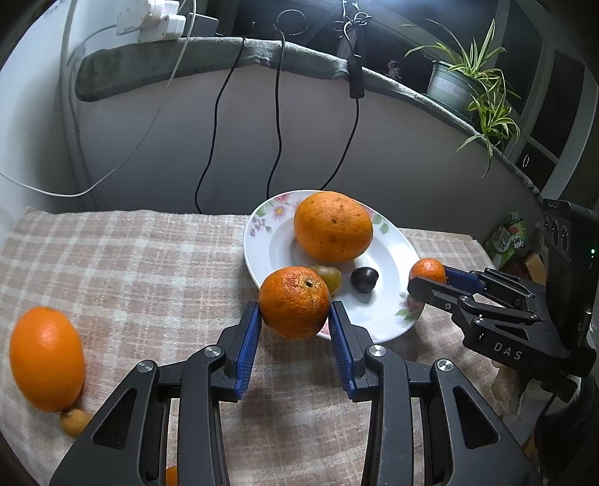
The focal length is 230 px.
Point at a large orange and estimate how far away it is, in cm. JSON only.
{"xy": [333, 226], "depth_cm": 18.2}
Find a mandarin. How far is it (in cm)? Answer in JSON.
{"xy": [295, 302], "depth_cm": 10.3}
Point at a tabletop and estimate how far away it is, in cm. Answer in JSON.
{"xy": [150, 269], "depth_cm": 17.3}
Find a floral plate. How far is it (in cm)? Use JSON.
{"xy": [262, 258], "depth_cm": 18.3}
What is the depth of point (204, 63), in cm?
21.4
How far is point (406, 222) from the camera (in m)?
0.50
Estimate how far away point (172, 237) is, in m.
0.20
